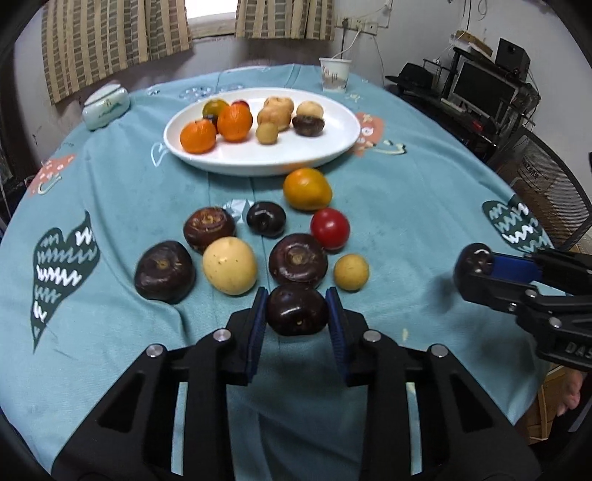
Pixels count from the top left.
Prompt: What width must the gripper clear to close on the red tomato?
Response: roughly 1.1 in

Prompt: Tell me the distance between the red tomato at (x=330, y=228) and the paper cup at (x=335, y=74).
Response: roughly 16.3 in

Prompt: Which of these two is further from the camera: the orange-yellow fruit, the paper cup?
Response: the paper cup

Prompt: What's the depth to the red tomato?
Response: roughly 6.4 in

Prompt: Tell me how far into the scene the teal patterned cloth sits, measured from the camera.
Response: roughly 7.8 in

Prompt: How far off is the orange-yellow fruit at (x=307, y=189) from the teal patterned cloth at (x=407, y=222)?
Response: roughly 4.0 in

